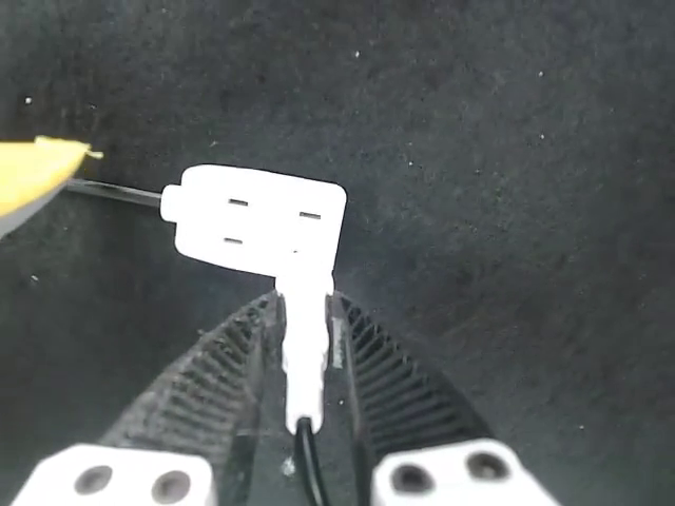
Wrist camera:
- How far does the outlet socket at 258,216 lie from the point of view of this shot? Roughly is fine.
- 14 cm
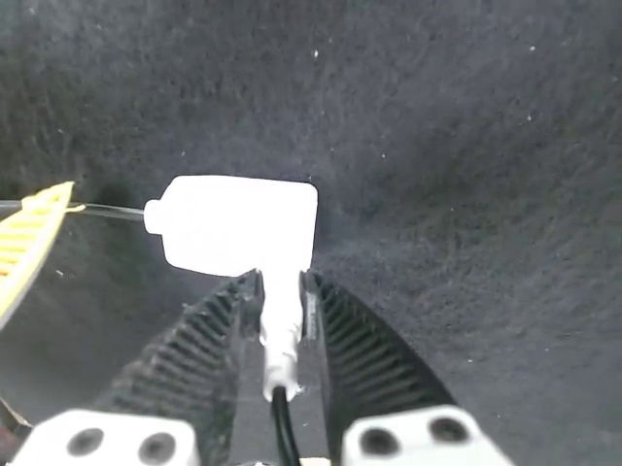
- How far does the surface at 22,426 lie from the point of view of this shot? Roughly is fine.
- 25 cm
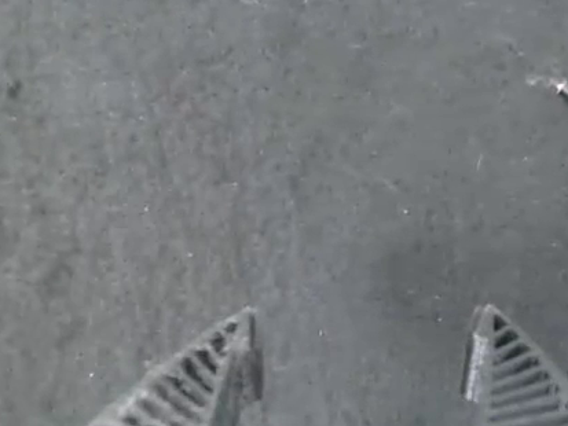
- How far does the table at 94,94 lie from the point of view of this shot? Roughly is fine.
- 19 cm
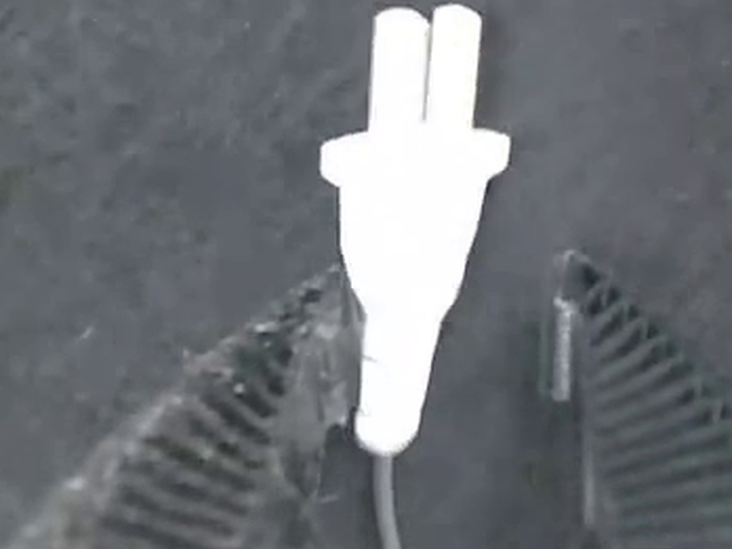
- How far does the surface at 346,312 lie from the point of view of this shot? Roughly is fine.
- 12 cm
